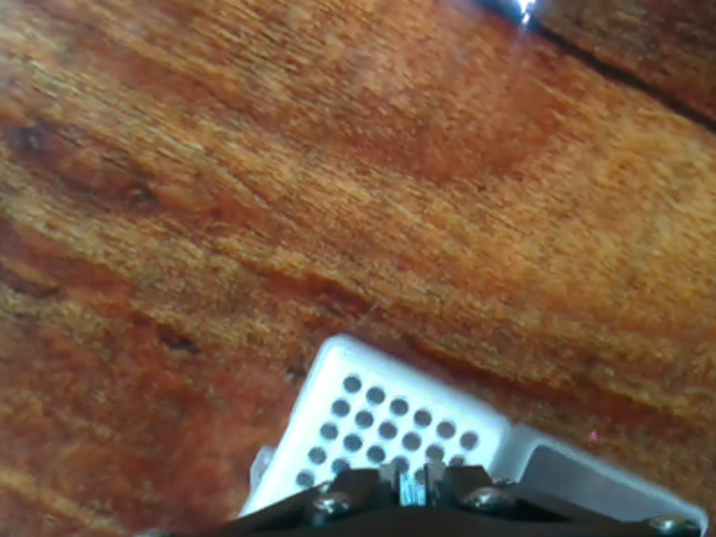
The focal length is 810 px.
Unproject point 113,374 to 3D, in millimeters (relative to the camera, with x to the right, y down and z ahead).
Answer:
(-113, 49, 389)

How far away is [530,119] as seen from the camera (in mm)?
381

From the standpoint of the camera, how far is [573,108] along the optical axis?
0.380m

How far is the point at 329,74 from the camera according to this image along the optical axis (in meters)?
0.385

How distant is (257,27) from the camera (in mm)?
386

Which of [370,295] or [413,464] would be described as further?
[370,295]

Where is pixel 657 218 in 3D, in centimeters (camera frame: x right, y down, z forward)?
(14.3, -2.4, 37.8)

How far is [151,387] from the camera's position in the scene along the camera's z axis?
388 millimetres

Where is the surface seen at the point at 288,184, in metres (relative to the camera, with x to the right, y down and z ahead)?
(-0.033, -0.040, 0.386)

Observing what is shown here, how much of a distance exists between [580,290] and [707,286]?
0.201 feet

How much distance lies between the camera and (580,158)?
0.380 m

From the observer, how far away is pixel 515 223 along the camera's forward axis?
38.1 cm

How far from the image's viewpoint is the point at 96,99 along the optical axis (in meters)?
0.389

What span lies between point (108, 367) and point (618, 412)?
0.788ft

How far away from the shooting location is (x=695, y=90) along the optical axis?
37.7 cm

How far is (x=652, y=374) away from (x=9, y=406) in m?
0.300

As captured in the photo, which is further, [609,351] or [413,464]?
[609,351]

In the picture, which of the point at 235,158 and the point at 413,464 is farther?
the point at 235,158

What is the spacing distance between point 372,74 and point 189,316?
143 millimetres

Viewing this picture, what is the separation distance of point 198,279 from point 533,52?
19.2 centimetres

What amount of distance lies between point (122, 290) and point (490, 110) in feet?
0.631
